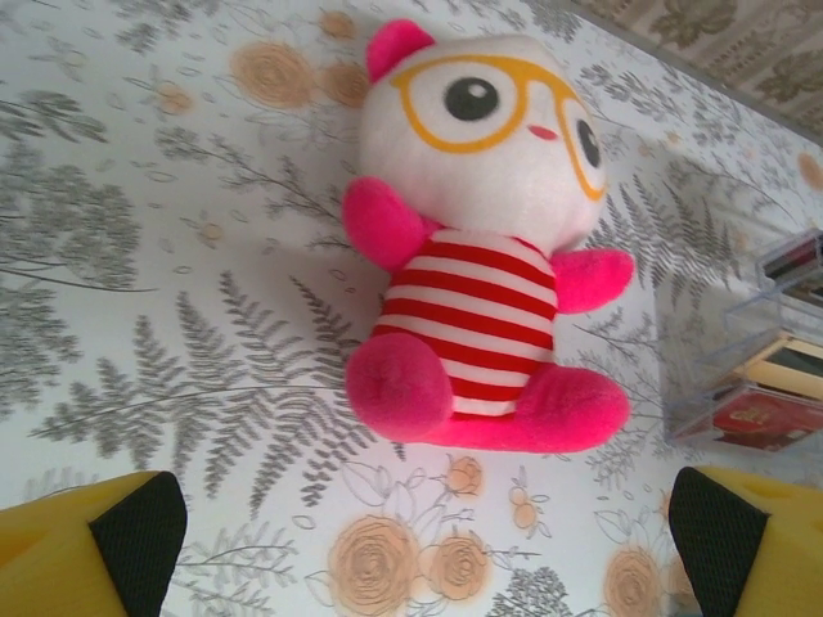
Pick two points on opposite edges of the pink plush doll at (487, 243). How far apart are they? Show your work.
Real size ≈ 17.7 cm
Opposite edges: (482, 447), (494, 36)
Size in pixels = sqrt((494 - 482)^2 + (447 - 36)^2) = 411 px
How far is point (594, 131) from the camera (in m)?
0.229
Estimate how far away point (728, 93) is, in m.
0.470
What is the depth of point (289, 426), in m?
0.212
